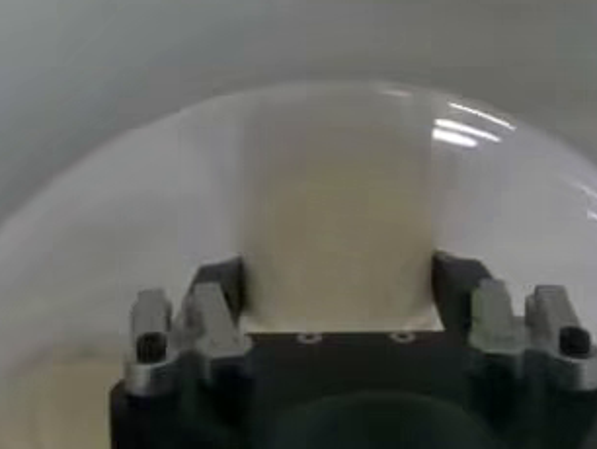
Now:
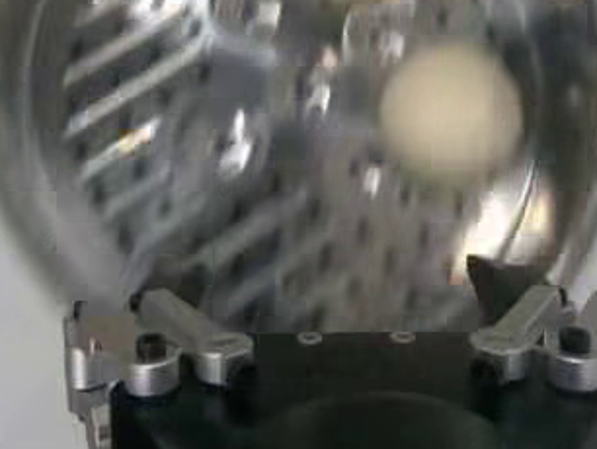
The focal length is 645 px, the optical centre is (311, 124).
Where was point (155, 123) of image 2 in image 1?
out of view
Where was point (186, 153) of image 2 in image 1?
out of view
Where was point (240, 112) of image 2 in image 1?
out of view
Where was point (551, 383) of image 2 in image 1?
on the gripper
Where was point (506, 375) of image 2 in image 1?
on the gripper
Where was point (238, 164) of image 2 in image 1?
out of view
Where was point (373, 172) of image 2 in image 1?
out of view
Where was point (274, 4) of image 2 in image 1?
out of view
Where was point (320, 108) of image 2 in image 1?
out of view
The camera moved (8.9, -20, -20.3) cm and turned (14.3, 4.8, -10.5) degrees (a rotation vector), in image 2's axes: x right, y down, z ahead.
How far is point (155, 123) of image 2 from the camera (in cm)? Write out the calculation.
In image 1: out of view, so can't triangulate
Estimated depth ≈ 32.9 cm
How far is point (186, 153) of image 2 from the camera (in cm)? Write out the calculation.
In image 1: out of view, so can't triangulate
Estimated depth ≈ 32.9 cm
